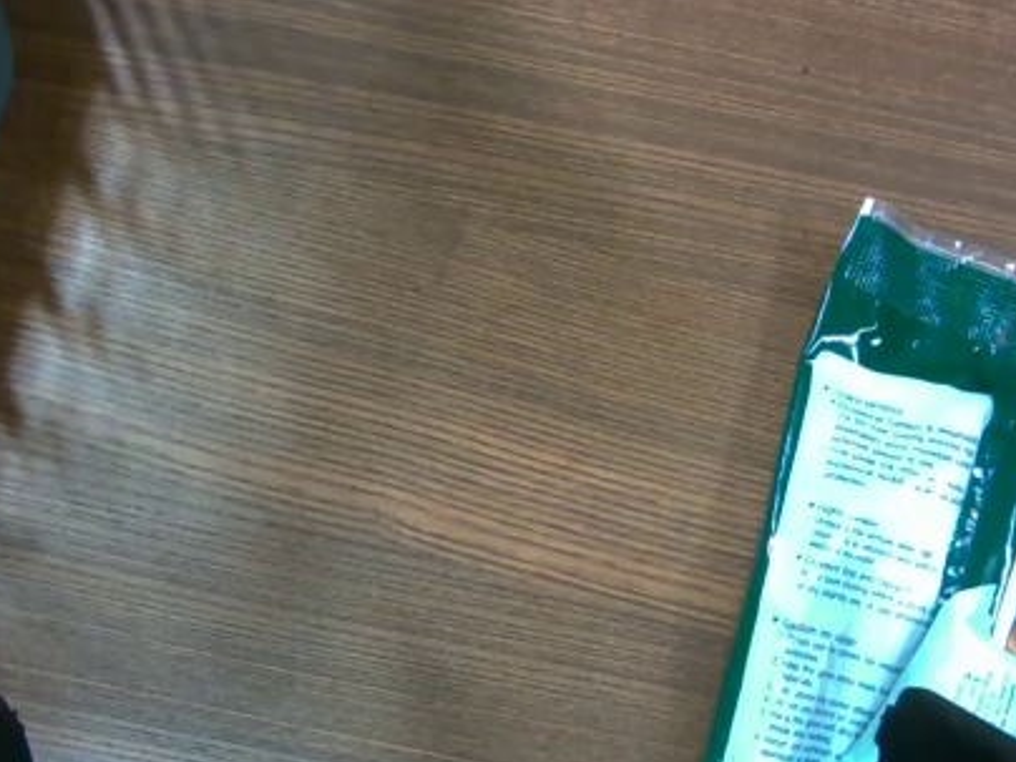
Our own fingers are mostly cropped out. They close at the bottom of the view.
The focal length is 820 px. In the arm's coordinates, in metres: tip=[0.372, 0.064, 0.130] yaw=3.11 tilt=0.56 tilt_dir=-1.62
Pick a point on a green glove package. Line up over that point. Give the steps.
Green glove package: pixel (1014, 463)
Spot straight below the gripper: (444, 619)
Offset right in the picture ≈ 0.163 m
Offset up in the picture ≈ 0.046 m
Picture right, in the arm's axes = (cos(yaw), sin(yaw)) = (cos(3.11), sin(3.11)) = (-1.000, 0.032)
Picture up, in the arm's axes = (-sin(yaw), cos(yaw)) = (-0.032, -1.000)
Move = offset right · picture right + offset up · picture up = 0.163 · (-1.000, 0.032) + 0.046 · (-0.032, -1.000) = (-0.164, -0.041) m
Goal = tip + move = (0.372, 0.064) + (-0.164, -0.041) = (0.208, 0.023) m
Distance to move = √((-0.164)² + (-0.041)²) = 0.169 m
Lined up before moving (within 0.02 m)? 0.169 ≥ 0.02, so no
